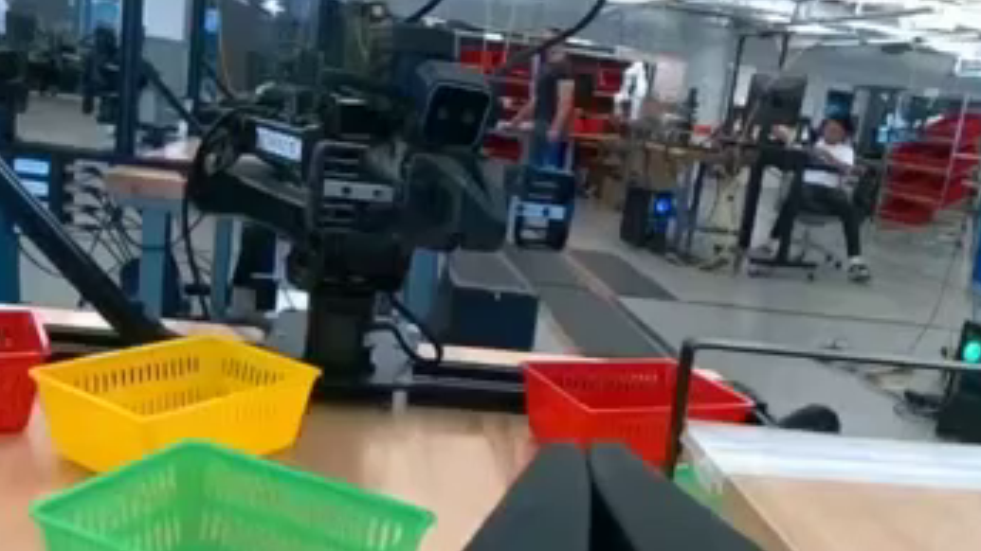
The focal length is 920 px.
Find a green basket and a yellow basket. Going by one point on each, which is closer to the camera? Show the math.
Green basket: at (169, 524), depth ~ 48.8 cm
Yellow basket: at (231, 401), depth ~ 58.1 cm
Comparison: 48.8 < 58.1
Answer: green basket
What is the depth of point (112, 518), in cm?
45.1
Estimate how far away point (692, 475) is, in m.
0.337
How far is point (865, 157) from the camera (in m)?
4.514
